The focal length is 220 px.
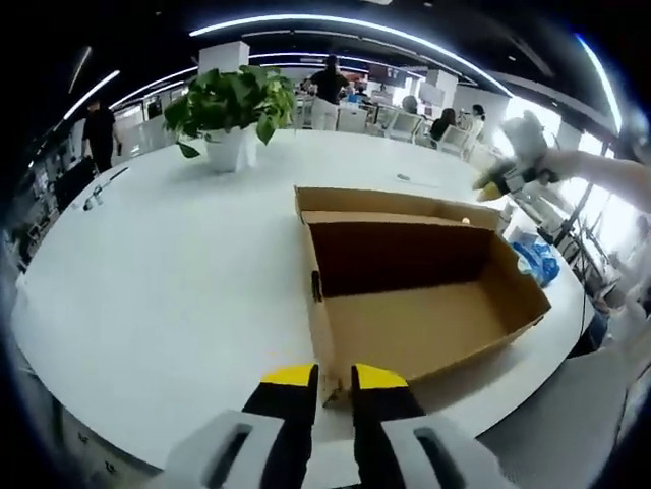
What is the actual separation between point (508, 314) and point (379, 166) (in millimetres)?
544

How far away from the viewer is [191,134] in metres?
0.39

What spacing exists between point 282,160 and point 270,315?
495 millimetres

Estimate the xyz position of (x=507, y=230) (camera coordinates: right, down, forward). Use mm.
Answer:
(507, -104, 478)

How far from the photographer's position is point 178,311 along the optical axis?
209 mm

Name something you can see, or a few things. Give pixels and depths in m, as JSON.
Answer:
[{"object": "potted plant", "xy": [229, 112], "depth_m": 0.327}]

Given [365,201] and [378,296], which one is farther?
[365,201]

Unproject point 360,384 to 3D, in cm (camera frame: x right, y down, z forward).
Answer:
(1.1, 5.2, 8.4)

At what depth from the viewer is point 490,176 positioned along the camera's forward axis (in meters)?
0.29

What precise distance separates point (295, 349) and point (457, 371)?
190 millimetres

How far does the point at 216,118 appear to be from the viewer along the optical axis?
0.32 m

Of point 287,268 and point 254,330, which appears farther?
point 287,268

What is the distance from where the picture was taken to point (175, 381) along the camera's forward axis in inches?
6.01

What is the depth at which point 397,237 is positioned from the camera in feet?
0.79

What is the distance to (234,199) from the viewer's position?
38.8 cm

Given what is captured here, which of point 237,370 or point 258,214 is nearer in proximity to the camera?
point 237,370

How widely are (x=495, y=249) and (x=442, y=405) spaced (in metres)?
0.24

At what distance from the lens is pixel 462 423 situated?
157mm
